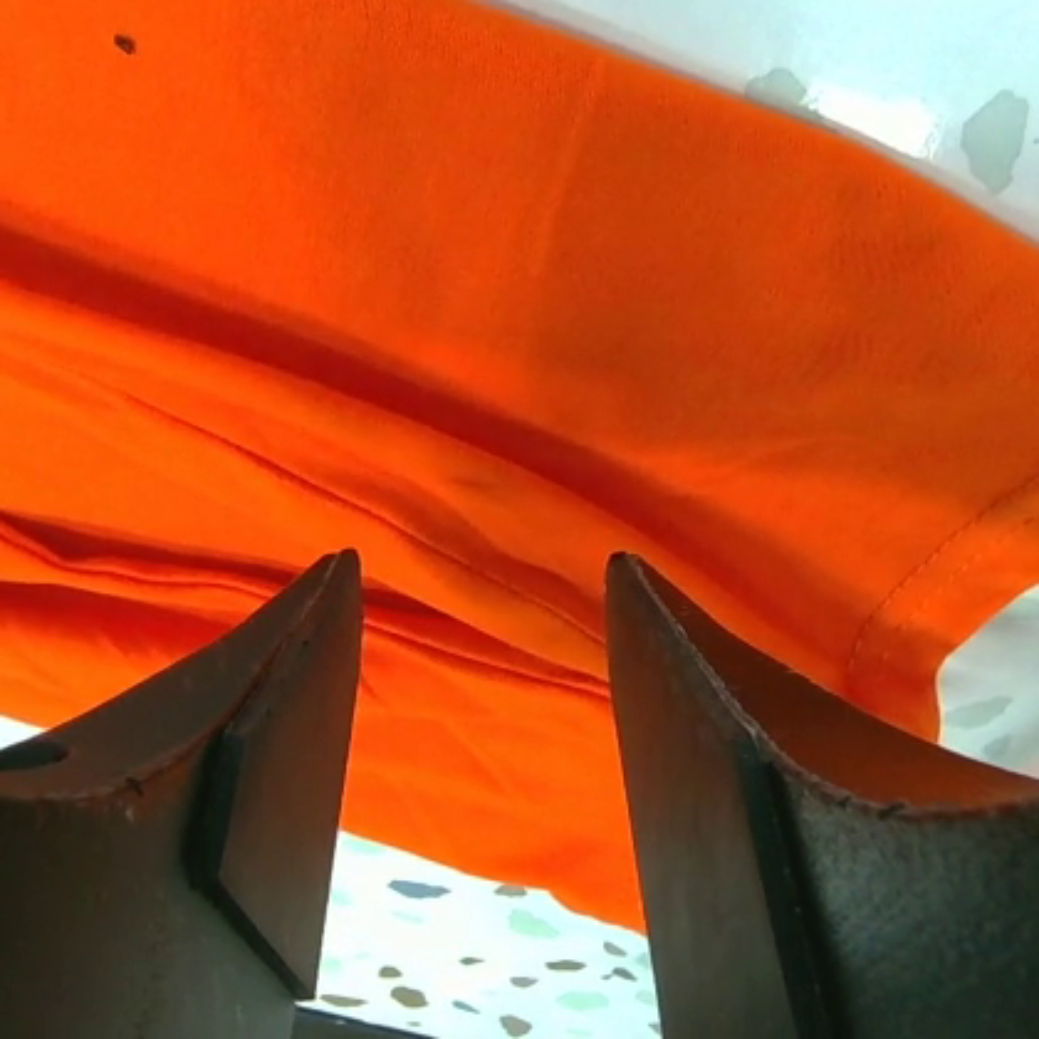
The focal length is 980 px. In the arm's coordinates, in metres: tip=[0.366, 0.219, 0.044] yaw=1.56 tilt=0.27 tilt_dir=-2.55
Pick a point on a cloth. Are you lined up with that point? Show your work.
Cloth: pixel (149, 248)
Where the gripper would land: (509, 456)
Gap right in the picture: about -0.058 m
Gap up in the picture: about 0.036 m
Picture right, in the arm's axes = (cos(yaw), sin(yaw)) = (cos(1.56), sin(1.56)) = (0.011, 1.000)
Picture up, in the arm's axes = (-sin(yaw), cos(yaw)) = (-1.000, 0.011)
Move = gap right * picture right + gap up * picture up = -0.058 * (0.011, 1.000) + 0.036 * (-1.000, 0.011) = (-0.037, -0.058) m
Goal = tip + move = (0.366, 0.219) + (-0.037, -0.058) = (0.329, 0.161) m
Length of the move = sqrt((-0.037)^2 + (-0.058)^2) = 0.069 m
Lined up (within 0.02 m)? 0.069 >= 0.02, so no
